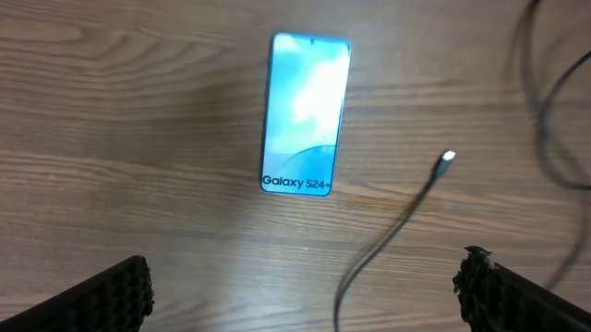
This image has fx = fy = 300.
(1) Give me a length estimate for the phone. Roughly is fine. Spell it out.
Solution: one hundred fifty-seven millimetres
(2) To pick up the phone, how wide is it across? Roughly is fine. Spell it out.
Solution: seventy-three millimetres
